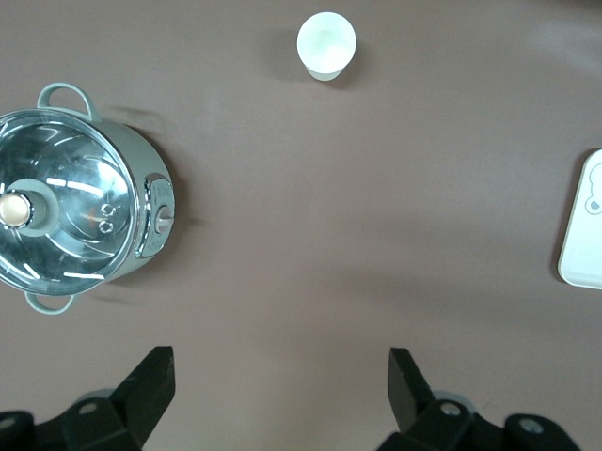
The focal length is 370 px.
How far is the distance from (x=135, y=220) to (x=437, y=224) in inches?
17.63

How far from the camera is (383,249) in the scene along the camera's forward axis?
59.5cm

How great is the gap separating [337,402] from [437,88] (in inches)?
21.53

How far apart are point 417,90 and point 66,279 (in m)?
0.58

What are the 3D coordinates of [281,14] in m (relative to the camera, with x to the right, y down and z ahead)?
(-0.034, -0.326, 0.548)

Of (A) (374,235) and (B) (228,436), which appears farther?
(B) (228,436)

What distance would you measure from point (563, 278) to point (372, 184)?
0.35 meters

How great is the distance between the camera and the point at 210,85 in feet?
1.85

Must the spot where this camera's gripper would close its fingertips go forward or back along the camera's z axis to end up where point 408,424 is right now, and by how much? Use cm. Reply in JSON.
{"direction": "back", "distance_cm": 4.4}

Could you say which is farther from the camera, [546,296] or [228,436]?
[228,436]

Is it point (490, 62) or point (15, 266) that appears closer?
point (15, 266)

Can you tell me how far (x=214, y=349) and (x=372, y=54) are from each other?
1.788 feet

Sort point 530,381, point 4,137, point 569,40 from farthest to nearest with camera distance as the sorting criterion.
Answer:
point 530,381, point 569,40, point 4,137

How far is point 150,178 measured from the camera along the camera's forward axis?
0.49 meters

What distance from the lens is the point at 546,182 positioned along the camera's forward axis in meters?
0.57

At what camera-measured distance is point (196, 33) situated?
554mm

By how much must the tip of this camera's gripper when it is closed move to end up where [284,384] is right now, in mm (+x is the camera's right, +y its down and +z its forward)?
(-24, 209, 469)

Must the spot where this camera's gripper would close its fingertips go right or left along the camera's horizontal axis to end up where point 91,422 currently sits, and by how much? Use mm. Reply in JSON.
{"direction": "left", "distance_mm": 49}

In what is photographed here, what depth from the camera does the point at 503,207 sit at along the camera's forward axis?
1.904 feet

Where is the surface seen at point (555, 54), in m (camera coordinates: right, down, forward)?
(0.380, -0.264, 0.547)

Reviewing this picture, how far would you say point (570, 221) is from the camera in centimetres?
57.6

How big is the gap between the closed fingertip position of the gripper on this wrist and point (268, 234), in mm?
438

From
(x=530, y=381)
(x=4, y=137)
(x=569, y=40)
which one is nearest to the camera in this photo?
(x=4, y=137)

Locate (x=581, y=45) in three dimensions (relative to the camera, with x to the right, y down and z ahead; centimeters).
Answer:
(41.7, -27.6, 54.4)

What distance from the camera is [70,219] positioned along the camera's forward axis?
0.52 meters

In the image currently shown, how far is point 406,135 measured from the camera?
568 millimetres

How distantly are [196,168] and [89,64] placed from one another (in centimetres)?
22.9
